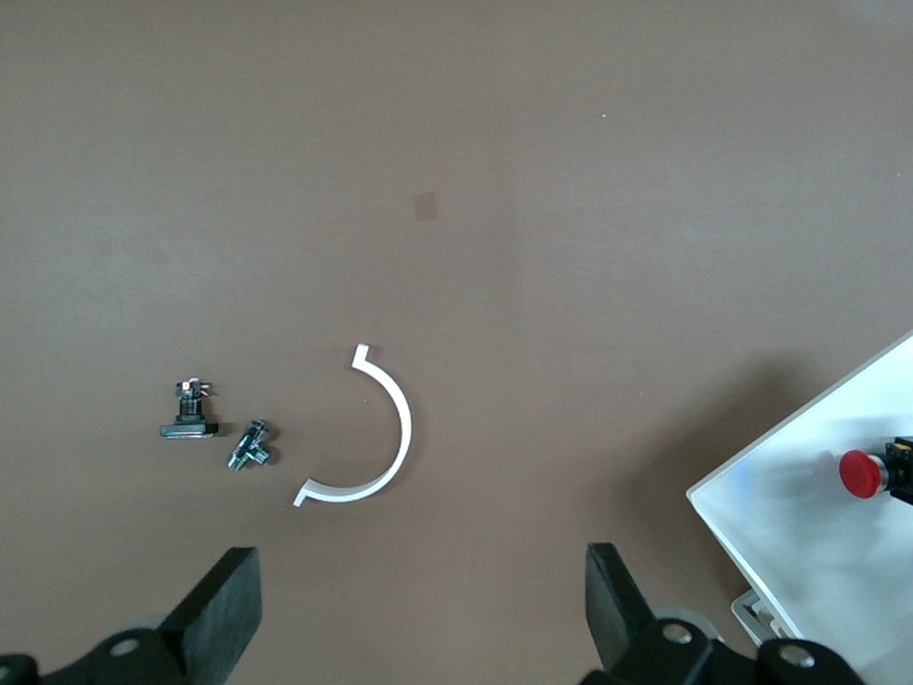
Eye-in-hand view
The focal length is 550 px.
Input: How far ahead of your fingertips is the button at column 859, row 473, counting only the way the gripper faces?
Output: Around 0.284 m.
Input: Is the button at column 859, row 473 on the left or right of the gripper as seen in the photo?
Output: Right.
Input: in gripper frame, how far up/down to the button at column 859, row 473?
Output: Down: 0.065 m.
